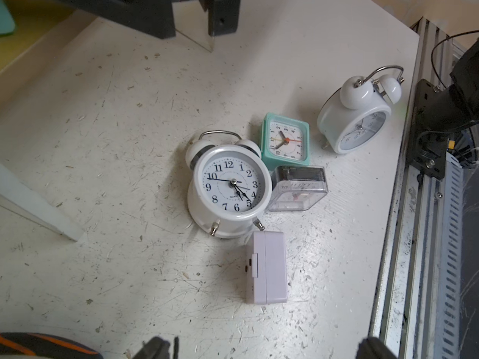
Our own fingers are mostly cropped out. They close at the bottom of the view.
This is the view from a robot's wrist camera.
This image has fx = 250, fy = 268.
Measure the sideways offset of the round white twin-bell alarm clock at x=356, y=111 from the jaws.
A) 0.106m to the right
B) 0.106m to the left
A)
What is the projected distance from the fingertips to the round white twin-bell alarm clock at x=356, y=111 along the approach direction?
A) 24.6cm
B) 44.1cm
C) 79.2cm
A)
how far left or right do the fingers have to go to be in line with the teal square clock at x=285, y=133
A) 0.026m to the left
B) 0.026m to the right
B)
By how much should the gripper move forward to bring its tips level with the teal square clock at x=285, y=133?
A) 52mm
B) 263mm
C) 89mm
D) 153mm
B)
